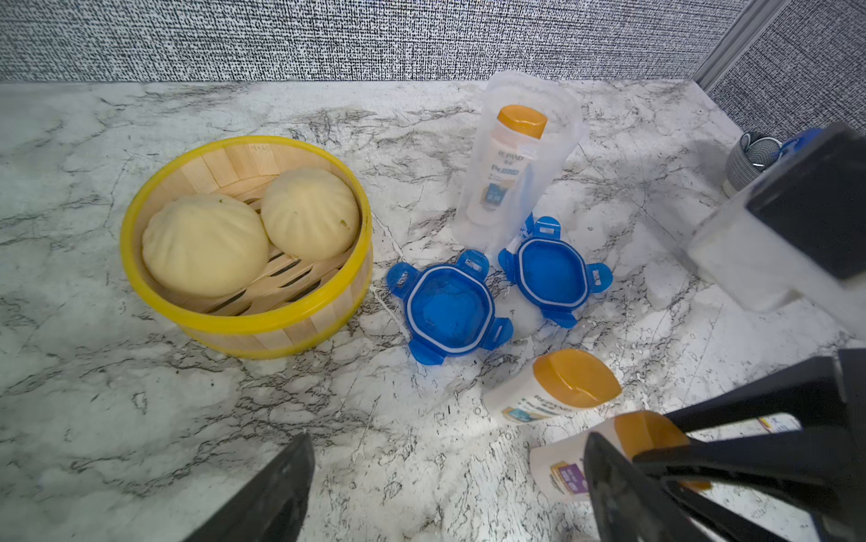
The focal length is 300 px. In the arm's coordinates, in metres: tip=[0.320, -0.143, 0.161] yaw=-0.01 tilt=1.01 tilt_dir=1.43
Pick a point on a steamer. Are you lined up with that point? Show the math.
Steamer: at (243, 323)
Spot straight below the gripper: (401, 457)
Offset right in the picture ≈ -0.107 m
Offset up in the picture ≈ 0.066 m
Picture right, in the arm's axes = (cos(yaw), sin(yaw)) = (cos(-0.01), sin(-0.01)) = (1.000, -0.010)
Picture up, in the arm's axes = (-sin(yaw), cos(yaw)) = (0.010, 1.000)
Move = offset right * picture right + offset up * picture up = -0.107 * (1.000, -0.010) + 0.066 * (0.010, 1.000) = (-0.106, 0.067) m
Target = tip + move = (0.320, -0.143) + (-0.106, 0.067) = (0.214, -0.076) m
Distance to move = sqrt((-0.106)^2 + 0.067^2) = 0.125 m
Lined up (within 0.02 m)? 0.125 >= 0.02, so no
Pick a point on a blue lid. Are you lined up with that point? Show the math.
Blue lid: at (449, 309)
Spot straight below the gripper: (401, 457)
Offset right in the picture ≈ 0.037 m
Offset up in the picture ≈ 0.112 m
Picture right, in the arm's axes = (cos(yaw), sin(yaw)) = (cos(-0.01), sin(-0.01)) = (1.000, -0.010)
Picture up, in the arm's axes = (-sin(yaw), cos(yaw)) = (0.010, 1.000)
Move = offset right * picture right + offset up * picture up = 0.037 * (1.000, -0.010) + 0.112 * (0.010, 1.000) = (0.038, 0.112) m
Target = tip + move = (0.320, -0.143) + (0.038, 0.112) = (0.358, -0.031) m
Distance to move = sqrt(0.038^2 + 0.112^2) = 0.118 m
Lined up (within 0.02 m)? 0.118 >= 0.02, so no
